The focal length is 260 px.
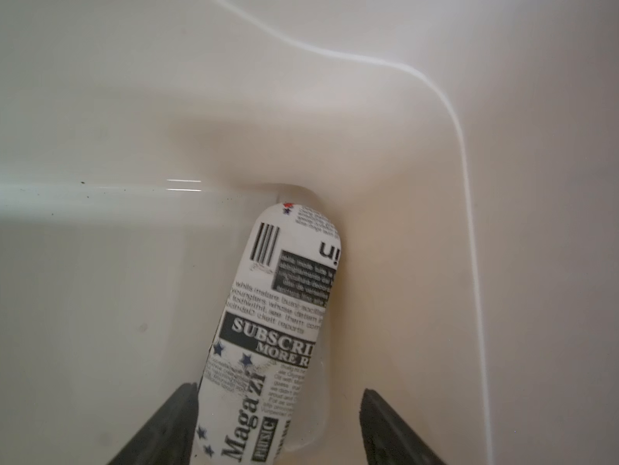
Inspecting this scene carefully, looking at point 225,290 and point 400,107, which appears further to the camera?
point 225,290

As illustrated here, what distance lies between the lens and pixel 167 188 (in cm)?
16.8

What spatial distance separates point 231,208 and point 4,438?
190 mm

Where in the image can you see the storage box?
(81, 101)

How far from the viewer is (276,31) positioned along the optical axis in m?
0.068

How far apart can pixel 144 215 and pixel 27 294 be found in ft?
0.277

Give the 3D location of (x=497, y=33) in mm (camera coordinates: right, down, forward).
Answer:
(45, -45, 70)

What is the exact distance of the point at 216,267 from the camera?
17.3cm

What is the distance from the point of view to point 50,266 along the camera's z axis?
0.148 metres

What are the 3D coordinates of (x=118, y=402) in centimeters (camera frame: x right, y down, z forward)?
(-12.3, 10.2, 15.0)

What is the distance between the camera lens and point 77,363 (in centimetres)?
14.7

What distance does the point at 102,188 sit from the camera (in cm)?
15.8

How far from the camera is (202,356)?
16.7 cm

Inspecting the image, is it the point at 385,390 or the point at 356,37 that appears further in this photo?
the point at 385,390

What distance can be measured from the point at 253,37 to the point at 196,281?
0.143m

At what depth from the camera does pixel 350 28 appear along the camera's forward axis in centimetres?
7.0

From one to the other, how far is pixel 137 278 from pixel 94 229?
1.61 inches

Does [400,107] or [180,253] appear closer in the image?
[400,107]

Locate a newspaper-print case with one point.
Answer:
[282,306]
